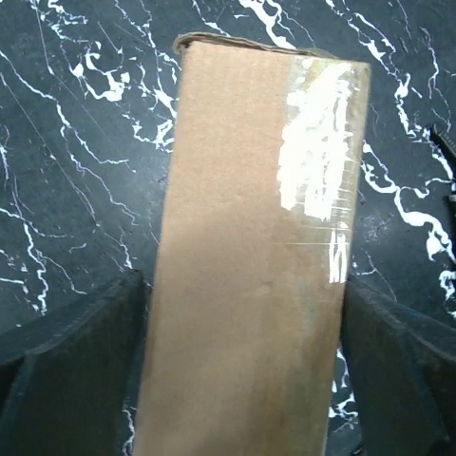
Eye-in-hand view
Question: What is the lateral distance, with direction, from the gripper tips to the box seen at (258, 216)?
Answer: 0.7 centimeters right

Question: Give the depth of the box relative to the camera.
Answer: 12.9 centimeters

